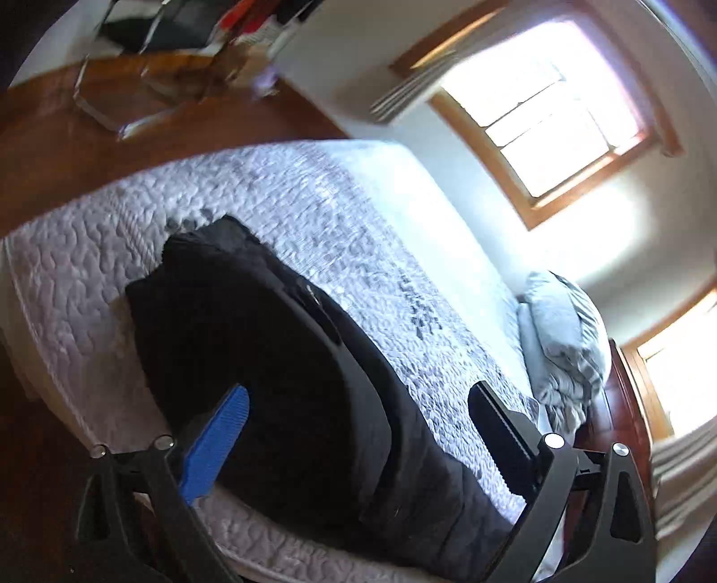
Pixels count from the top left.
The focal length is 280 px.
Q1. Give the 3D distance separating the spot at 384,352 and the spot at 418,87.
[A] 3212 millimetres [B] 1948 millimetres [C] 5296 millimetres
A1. B

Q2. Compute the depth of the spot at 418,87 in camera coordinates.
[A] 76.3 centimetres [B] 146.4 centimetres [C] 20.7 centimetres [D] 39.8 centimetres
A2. B

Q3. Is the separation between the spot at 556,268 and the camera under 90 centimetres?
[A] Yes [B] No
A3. B

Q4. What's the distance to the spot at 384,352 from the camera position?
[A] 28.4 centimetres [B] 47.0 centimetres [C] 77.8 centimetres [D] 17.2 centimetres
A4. B

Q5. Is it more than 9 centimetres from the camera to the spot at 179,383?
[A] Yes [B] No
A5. A

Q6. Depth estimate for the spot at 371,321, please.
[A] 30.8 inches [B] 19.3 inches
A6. B

